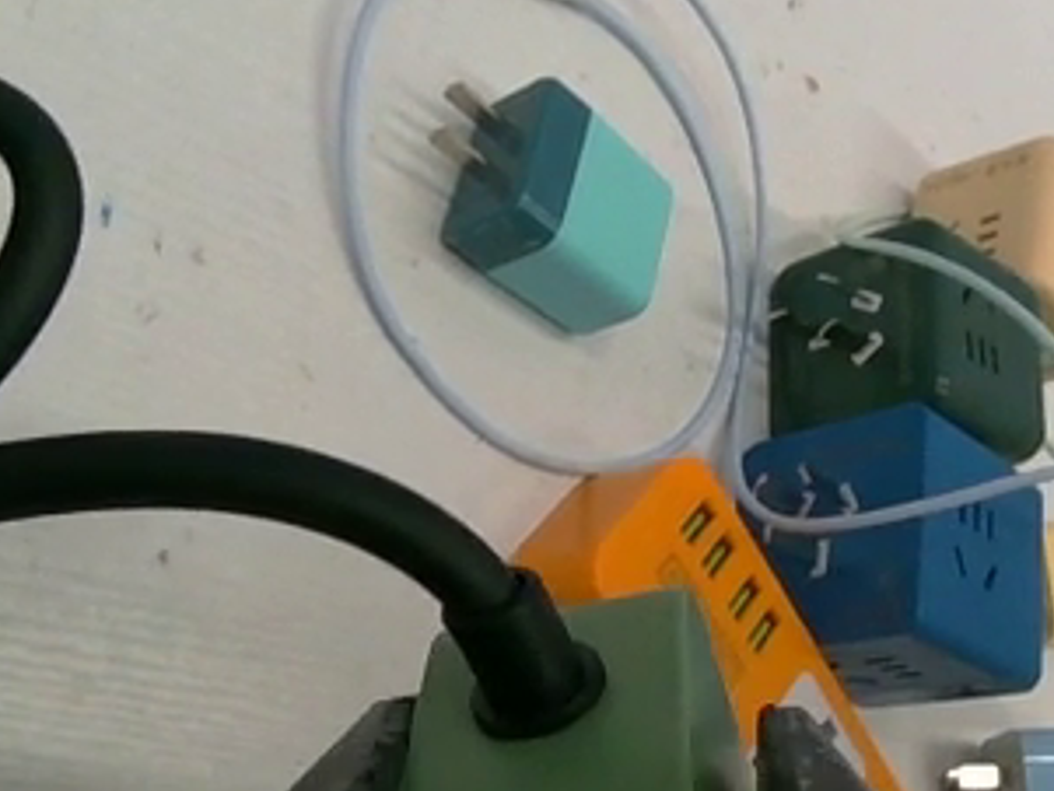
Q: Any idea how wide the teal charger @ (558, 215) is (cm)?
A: around 5.9 cm
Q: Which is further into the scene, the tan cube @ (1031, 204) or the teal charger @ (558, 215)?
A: the tan cube
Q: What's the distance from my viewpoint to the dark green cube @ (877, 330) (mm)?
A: around 359 mm
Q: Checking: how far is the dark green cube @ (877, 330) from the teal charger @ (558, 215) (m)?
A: around 0.103 m
